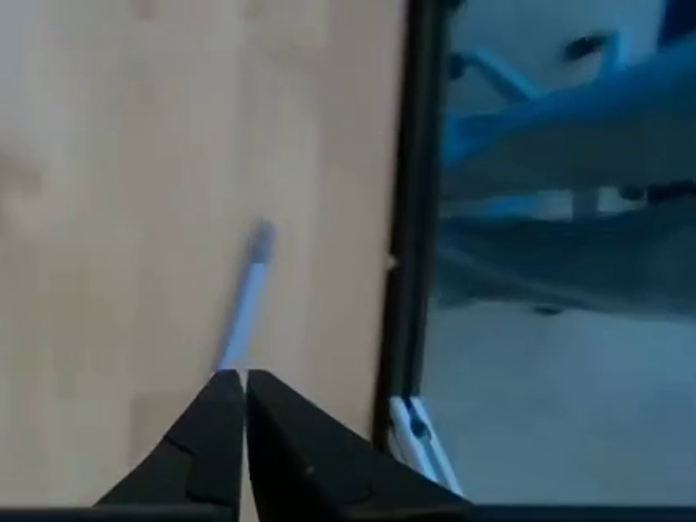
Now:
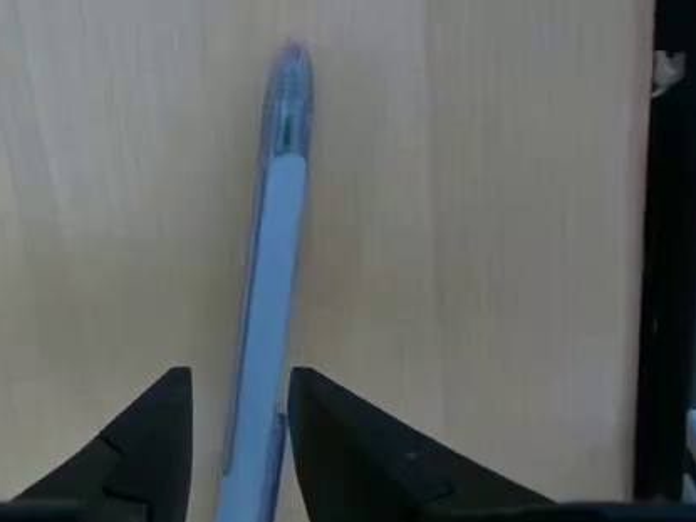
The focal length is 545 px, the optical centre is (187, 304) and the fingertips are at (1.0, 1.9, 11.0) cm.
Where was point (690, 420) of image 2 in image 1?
[390, 401]
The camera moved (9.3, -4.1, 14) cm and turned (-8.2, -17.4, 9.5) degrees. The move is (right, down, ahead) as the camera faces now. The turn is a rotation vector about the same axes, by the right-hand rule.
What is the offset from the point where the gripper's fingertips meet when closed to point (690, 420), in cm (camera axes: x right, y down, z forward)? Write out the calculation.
Same point in image 1: (390, 401)
Lens distortion: small
With the camera's turn undone = (390, 401) rotated by (8.2, 17.4, -9.5) degrees = (615, 276)
Disparity in y = 276 − 420 = -144 px
Pixels from centre = 276 − 304 = -28 px
Depth = (focal length × move down − pixels from centre × move ahead) / disparity = (545 × (-4.1) − (-28) × 14) / (-144) = (-2234.5 − (-392)) / (-144) = -1842.5 / (-144) = 12.8 cm
Right of the camera ≈ 12.0 cm
Down from the camera ≈ 2.8 cm
From the fingertips = (right, down, depth) − fingertips = (12.0, 2.8, 12.8) − (1.0, 1.9, 11.0) = (11.0, 0.9, 1.8) cm
Between the fingers? no
